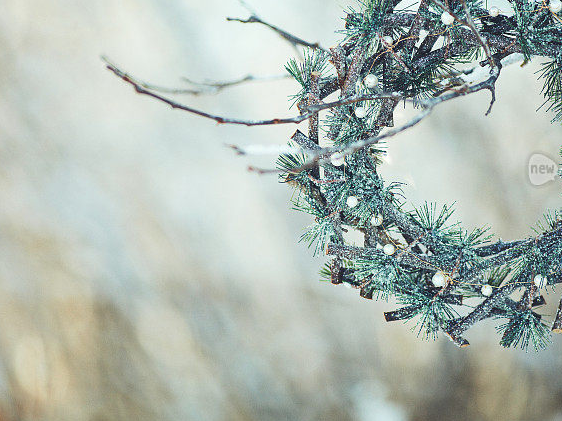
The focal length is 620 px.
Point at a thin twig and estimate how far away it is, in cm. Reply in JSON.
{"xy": [248, 123], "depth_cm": 41.2}
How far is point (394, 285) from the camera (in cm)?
45.7
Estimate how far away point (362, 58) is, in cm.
43.9
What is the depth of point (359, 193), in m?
0.45
